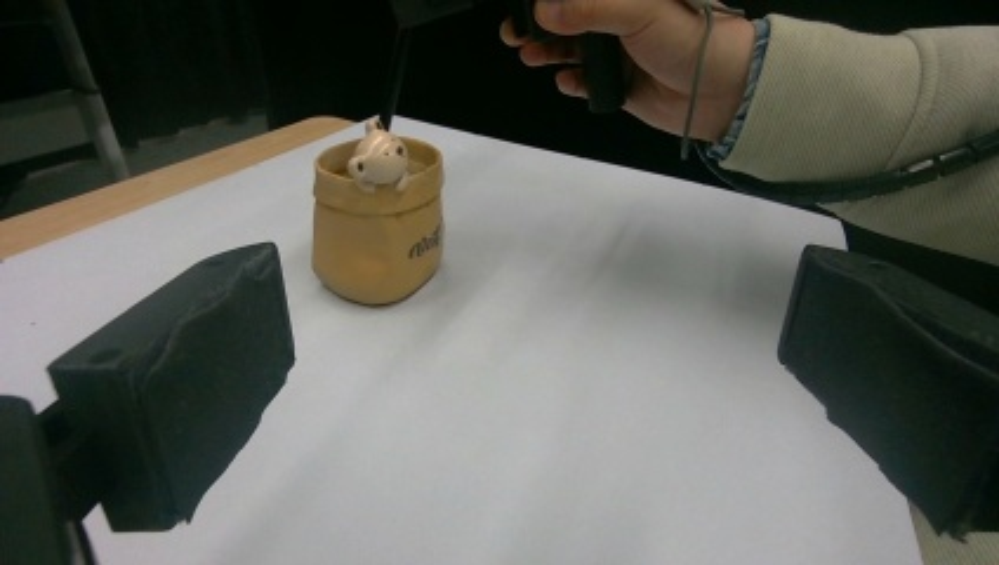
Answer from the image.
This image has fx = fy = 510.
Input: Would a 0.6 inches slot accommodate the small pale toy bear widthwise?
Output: no
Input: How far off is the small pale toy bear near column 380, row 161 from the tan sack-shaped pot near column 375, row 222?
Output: ~1.5 inches
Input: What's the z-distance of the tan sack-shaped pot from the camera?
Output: ~11.1 inches
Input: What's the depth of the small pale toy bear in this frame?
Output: ~10.1 inches
